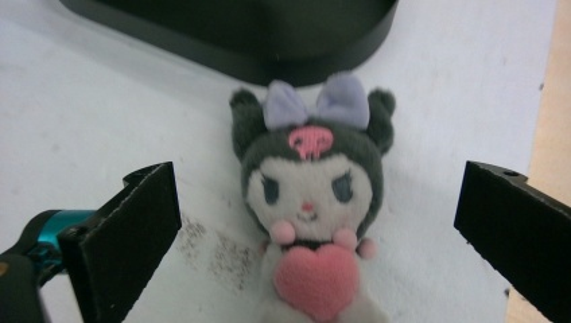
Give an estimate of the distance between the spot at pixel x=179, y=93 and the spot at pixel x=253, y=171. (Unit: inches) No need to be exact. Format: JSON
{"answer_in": 4}
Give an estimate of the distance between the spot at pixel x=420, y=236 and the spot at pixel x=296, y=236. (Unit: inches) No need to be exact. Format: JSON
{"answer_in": 3}
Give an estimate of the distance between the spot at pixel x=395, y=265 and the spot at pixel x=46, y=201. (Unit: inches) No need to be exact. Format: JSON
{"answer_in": 8}
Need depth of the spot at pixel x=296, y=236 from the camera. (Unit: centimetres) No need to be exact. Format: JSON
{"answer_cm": 12}
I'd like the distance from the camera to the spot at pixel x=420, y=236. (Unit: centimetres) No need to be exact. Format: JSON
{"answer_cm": 15}
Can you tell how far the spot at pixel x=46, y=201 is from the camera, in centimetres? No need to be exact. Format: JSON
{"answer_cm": 17}
